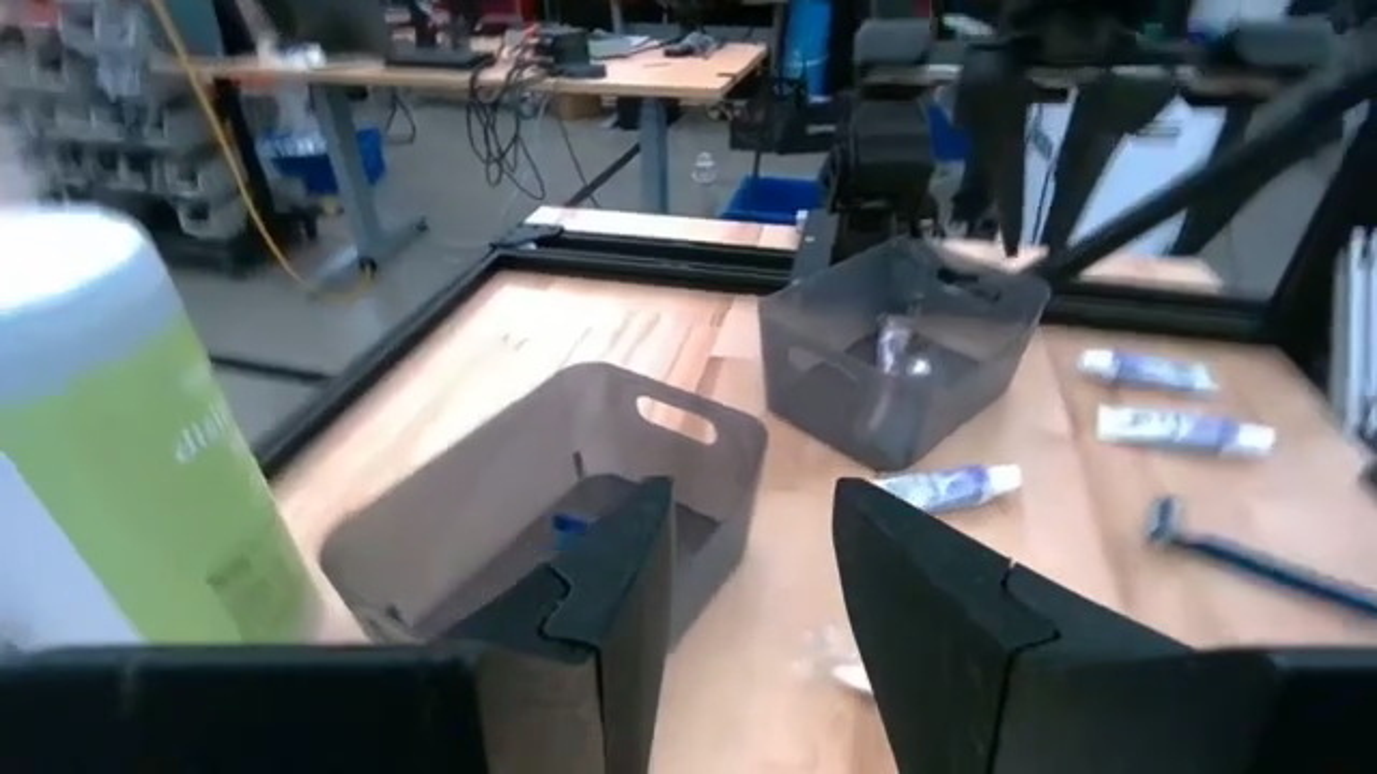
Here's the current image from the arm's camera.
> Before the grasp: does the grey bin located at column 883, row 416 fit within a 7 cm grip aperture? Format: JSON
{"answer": false}
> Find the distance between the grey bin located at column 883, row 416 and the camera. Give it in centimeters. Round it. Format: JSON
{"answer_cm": 44}
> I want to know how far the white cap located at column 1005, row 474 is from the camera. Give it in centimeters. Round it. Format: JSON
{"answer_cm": 43}
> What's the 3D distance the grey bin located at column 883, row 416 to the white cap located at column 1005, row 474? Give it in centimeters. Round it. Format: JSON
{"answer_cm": 8}
